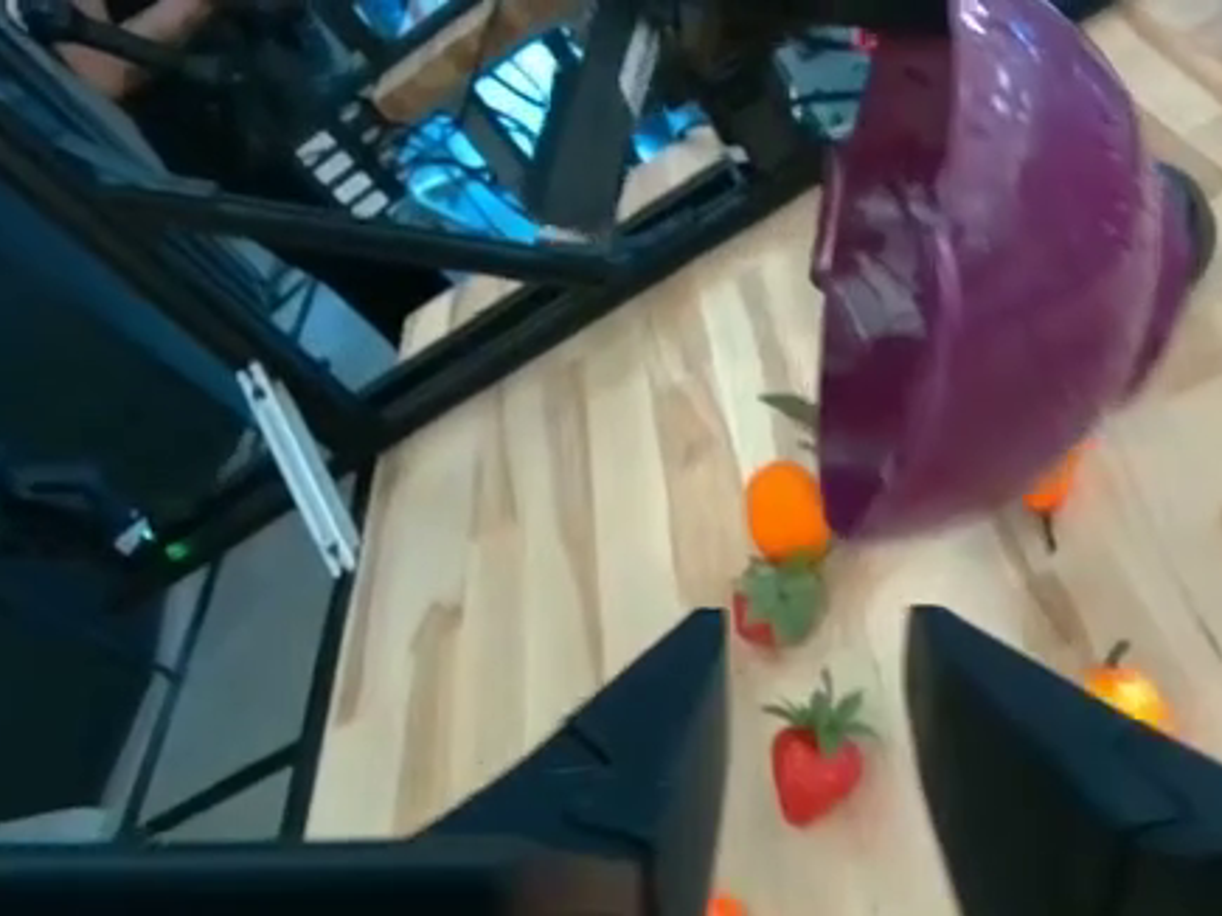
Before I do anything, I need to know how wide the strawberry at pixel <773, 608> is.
My estimate is 36 millimetres.
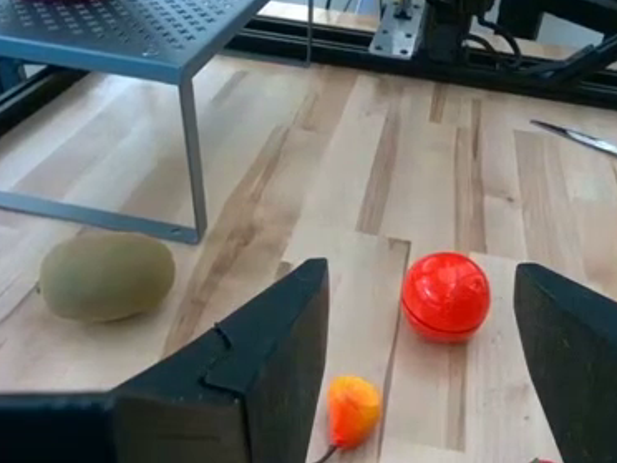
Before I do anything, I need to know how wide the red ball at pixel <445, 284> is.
My estimate is 52 millimetres.
